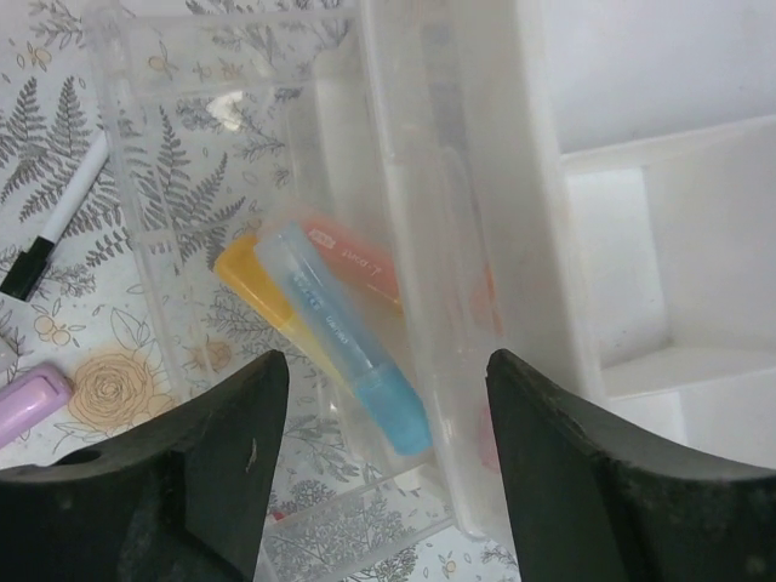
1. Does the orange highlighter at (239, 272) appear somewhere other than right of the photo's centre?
Yes.
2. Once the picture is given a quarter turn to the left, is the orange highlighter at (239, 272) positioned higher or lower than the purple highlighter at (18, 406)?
Higher.
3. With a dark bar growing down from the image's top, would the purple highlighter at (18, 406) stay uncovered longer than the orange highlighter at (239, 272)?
Yes.
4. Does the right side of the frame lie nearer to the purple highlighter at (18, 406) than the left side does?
No.
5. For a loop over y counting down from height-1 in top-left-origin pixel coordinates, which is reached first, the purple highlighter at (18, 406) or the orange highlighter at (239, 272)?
The purple highlighter.
